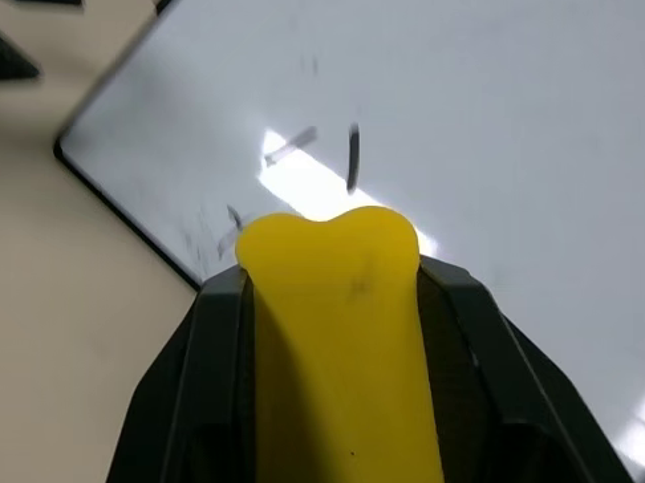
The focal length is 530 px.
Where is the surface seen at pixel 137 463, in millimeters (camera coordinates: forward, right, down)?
(58, -21, 25)

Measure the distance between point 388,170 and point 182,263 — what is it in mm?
96

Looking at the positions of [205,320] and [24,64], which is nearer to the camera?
[205,320]

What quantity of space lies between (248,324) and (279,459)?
2.2cm

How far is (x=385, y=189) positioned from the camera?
0.708ft

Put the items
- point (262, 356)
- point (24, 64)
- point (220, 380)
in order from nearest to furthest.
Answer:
point (220, 380) < point (262, 356) < point (24, 64)

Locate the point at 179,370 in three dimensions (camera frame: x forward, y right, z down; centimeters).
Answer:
(6.8, -1.9, 1.7)

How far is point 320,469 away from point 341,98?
0.18m

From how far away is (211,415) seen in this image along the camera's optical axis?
6.0cm

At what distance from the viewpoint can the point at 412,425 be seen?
0.09m

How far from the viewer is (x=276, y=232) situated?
9.8 cm

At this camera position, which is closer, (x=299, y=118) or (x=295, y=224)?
(x=295, y=224)

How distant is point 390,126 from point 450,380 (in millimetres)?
165

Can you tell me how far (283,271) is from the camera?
9.4 centimetres

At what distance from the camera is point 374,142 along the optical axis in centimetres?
22.6

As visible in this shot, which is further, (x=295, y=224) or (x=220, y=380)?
(x=295, y=224)

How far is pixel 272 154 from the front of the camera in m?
0.23

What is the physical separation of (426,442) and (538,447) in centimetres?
2.3

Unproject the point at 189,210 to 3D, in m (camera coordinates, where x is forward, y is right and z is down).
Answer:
(0.233, -0.060, -0.014)

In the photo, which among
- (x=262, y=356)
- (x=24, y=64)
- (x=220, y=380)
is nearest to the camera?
(x=220, y=380)

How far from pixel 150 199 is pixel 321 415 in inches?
7.04

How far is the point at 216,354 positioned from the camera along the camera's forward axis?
0.222 ft

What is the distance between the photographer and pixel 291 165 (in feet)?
0.75
